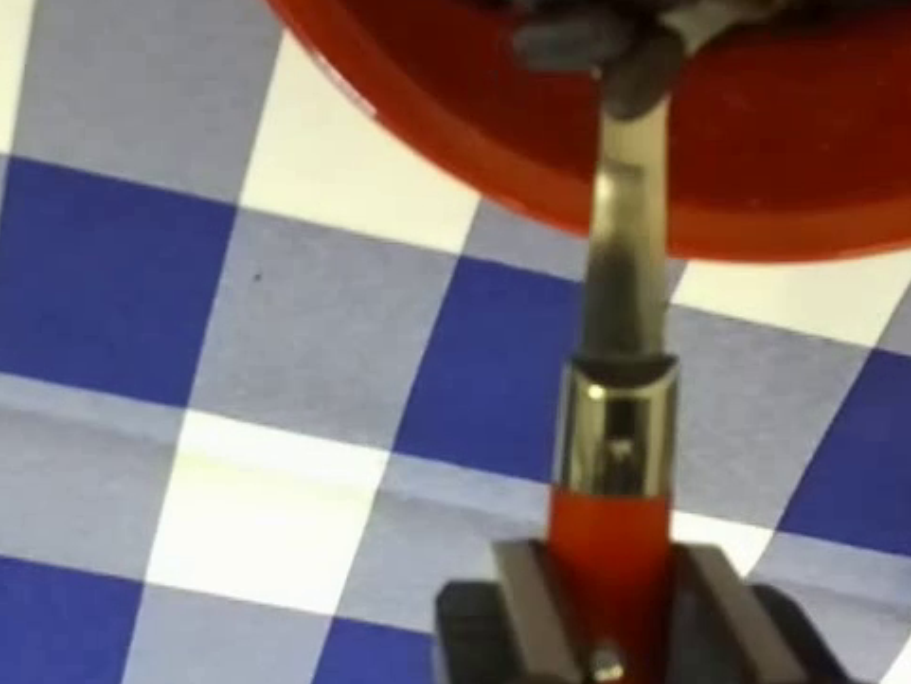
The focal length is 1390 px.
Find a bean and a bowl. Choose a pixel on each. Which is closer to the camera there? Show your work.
Bean: at (637, 78), depth ≈ 14.8 cm
Bowl: at (889, 131), depth ≈ 20.1 cm
Comparison: 14.8 < 20.1
Answer: bean
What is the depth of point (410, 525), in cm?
29.0
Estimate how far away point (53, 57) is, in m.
0.231
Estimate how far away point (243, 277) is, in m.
0.256
